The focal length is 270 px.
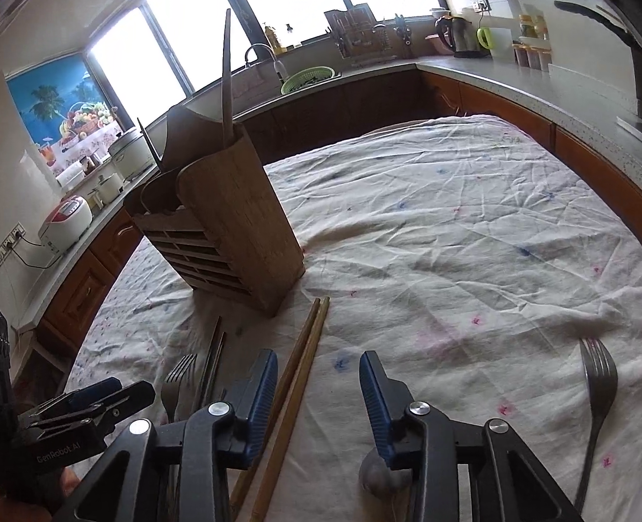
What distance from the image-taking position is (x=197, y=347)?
0.746ft

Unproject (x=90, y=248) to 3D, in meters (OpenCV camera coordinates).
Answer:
(-0.951, -0.078, 0.837)

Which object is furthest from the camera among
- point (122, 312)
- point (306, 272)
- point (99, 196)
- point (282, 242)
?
point (99, 196)

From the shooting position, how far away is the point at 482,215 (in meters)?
0.222

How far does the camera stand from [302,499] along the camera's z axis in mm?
111

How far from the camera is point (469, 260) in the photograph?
0.193 meters

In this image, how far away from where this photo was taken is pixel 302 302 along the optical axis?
0.225m

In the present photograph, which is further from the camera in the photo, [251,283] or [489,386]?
[251,283]

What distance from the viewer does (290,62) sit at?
1.375m

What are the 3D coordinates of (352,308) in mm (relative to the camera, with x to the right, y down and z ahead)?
(24, 36, 202)

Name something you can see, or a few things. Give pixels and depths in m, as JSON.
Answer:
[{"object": "caddy", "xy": [230, 238], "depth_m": 0.181}, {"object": "wooden chopsticks", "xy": [300, 382], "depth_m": 0.171}, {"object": "spoon", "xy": [381, 475], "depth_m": 0.110}]

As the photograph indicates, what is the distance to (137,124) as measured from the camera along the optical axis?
179.0cm

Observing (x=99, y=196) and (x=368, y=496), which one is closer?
(x=368, y=496)

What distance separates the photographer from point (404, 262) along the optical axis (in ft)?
0.710

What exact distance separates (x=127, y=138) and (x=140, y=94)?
0.804m

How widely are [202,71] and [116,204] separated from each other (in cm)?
131.2

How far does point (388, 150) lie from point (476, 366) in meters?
0.334

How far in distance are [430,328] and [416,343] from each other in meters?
0.014
